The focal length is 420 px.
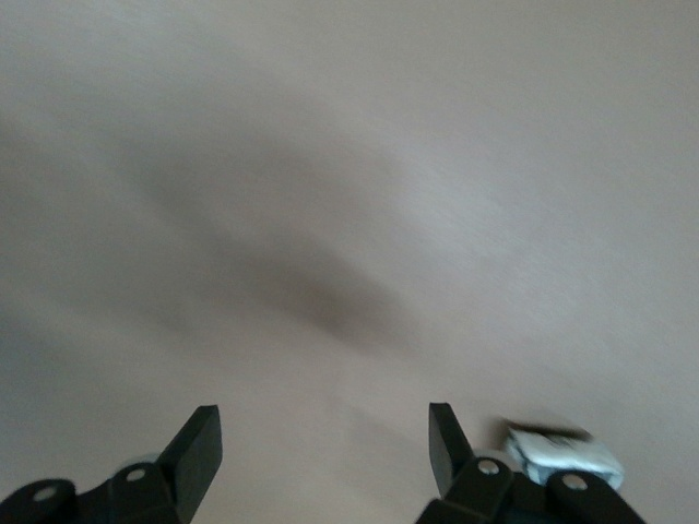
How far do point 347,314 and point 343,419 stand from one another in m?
0.06

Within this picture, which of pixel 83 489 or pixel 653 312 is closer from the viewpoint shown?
pixel 653 312

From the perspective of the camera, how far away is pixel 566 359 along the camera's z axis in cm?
22.6

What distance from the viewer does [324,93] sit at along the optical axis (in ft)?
0.67

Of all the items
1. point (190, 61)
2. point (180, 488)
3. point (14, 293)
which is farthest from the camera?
point (14, 293)

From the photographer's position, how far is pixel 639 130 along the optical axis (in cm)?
20.5

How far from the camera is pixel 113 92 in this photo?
206 mm

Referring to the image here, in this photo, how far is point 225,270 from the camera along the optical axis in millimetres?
221

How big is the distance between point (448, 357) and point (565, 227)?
0.09 meters

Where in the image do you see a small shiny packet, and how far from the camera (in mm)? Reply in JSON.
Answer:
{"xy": [561, 454], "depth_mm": 213}

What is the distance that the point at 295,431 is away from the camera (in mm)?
236

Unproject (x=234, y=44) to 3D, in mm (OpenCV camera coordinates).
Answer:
(-57, -106, 201)

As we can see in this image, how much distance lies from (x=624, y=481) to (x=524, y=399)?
0.08 metres

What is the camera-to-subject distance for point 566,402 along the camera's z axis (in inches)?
9.07

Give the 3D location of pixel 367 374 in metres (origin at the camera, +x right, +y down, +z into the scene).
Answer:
(0.008, 0.060, 0.229)

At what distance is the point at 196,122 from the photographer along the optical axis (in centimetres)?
20.8

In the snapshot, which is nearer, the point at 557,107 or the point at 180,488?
the point at 180,488

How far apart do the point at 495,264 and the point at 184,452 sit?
0.17 metres
